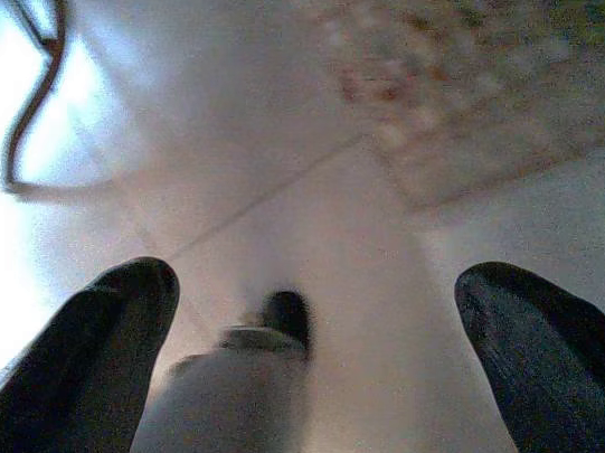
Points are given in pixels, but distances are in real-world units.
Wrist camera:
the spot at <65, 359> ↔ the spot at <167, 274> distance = 40mm.
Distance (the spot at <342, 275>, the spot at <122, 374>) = 531mm.
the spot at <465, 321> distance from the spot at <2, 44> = 712mm.
